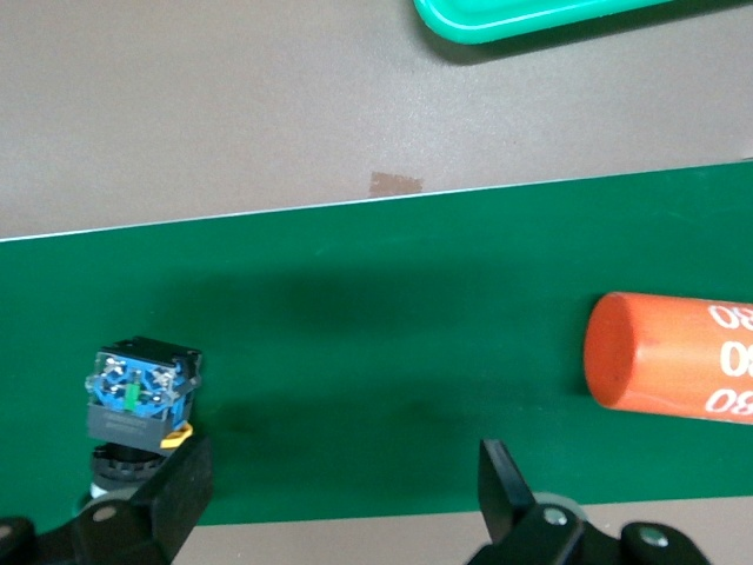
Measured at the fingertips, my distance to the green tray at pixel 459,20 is 8.1 inches.
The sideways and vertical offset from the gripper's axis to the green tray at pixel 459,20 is 2.0 inches right and 7.1 inches up.
